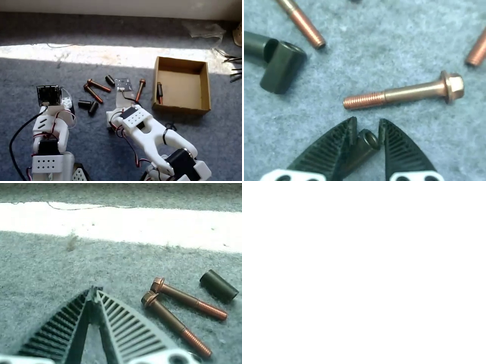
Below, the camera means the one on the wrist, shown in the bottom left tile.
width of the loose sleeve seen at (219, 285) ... 19 mm
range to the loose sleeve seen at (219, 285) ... 225 mm
